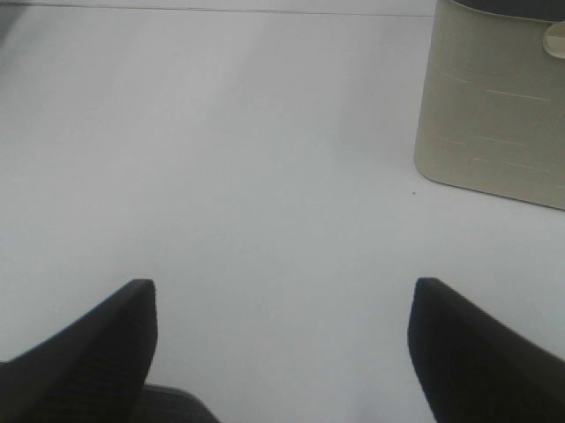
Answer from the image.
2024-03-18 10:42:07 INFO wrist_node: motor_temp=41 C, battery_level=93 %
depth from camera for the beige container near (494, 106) 35.5 cm
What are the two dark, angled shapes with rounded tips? They are the fingers of the gripper.
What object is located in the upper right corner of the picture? It is a beige container with a dark upper section, only partly in view.
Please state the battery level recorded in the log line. 93 %
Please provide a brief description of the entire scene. The photo shows a mostly empty, pale surface, with part of a beige container that has a dark upper section visible in the upper right. The dark fingers of a gripper extend into view from the bottom edge.
